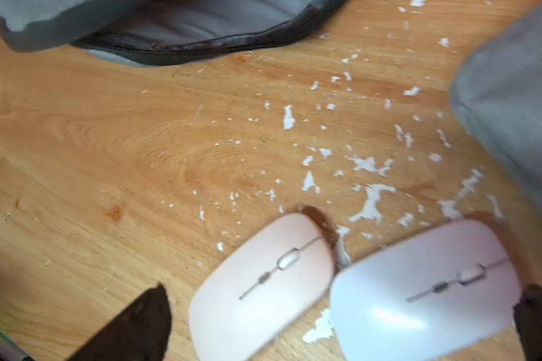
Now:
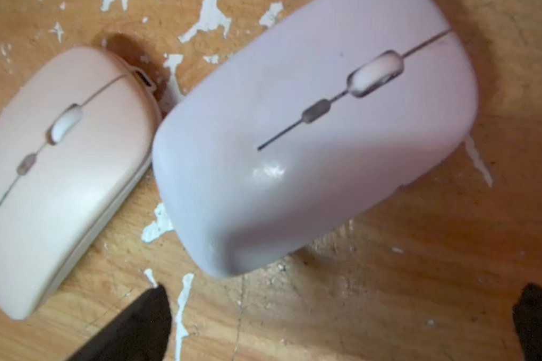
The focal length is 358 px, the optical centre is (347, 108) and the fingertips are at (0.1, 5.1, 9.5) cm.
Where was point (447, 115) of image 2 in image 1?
[506, 304]
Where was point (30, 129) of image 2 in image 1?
[265, 256]
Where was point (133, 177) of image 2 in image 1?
[315, 299]
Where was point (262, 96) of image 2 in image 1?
[412, 272]
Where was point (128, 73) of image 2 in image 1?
[321, 234]
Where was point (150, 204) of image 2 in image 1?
[313, 317]
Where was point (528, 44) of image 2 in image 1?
out of view
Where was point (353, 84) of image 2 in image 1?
[459, 277]
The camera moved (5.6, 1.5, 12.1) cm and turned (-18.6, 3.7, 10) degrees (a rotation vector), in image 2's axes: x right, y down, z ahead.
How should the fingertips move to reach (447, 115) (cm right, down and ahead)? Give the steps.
In image 1: (506, 304)
Lens distortion: small
Without the rotation = (506, 304) rotated by (18.6, -3.7, -10) degrees = (483, 145)
Disparity in x = 483 - 447 = 36 px
Pixels from centre = 483 - 347 = 136 px
Depth = (focal length * move right - pixels from centre * move ahead) / disparity = (358 * 5.6 - 136 * 12.1) / 36 = (2004.8 - 1645.6) / 36 = 359.2 / 36 = 10.0 cm
Right of the camera = (x - centre x) * depth / focal length = (447 - 347) * 10.0 / 358 = 2.8 cm
Down from the camera = (y - centre y) * depth / focal length = (115 - 108) * 10.0 / 358 = 0.2 cm
Offset = (right, down, depth) - fingertips = (2.8, 0.2, 10.0) - (0.1, 5.1, 9.5) = (2.7, -4.9, 0.5) cm
Between the fingers? no
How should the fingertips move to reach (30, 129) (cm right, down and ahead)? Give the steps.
In image 1: (265, 256)
Lens distortion: small
Without the rotation = (265, 256) rotated by (18.6, -3.7, -10) degrees = (263, 147)
Disparity in x = 263 - 30 = 233 px
Pixels from centre = 263 - 347 = -84 px
Depth = (focal length * move right - pixels from centre * move ahead) / disparity = (358 * 5.6 - (-84) * 12.1) / 233 = (2004.8 - (-1016.4)) / 233 = 3021.2 / 233 = 13.0 cm
Right of the camera = (x - centre x) * depth / focal length = (30 - 347) * 13.0 / 358 = -11.5 cm
Down from the camera = (y - centre y) * depth / focal length = (129 - 108) * 13.0 / 358 = 0.8 cm
Offset = (right, down, depth) - fingertips = (-11.5, 0.8, 13.0) - (0.1, 5.1, 9.5) = (-11.6, -4.3, 3.5) cm
Between the fingers? no
